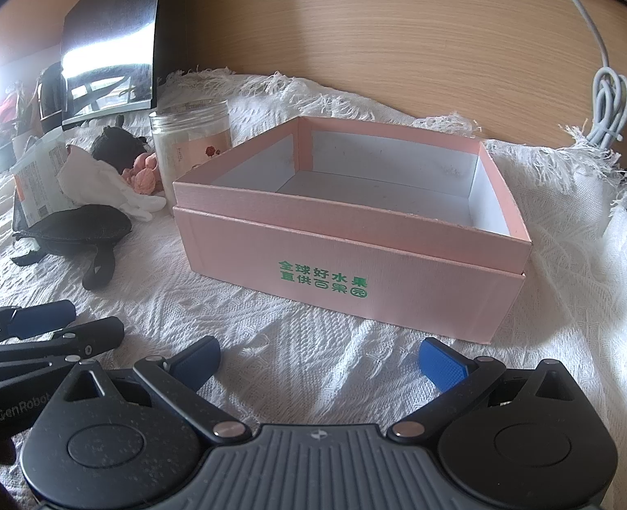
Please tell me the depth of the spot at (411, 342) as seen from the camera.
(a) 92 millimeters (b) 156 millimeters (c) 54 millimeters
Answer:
b
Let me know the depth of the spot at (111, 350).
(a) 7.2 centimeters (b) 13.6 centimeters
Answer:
b
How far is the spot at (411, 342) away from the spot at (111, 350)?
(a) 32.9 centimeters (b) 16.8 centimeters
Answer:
b
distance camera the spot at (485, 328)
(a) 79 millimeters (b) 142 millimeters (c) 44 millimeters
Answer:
b
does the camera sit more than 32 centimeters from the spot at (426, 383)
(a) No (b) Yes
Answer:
a
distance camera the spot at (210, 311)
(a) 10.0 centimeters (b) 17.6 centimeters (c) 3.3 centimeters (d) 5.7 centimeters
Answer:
b
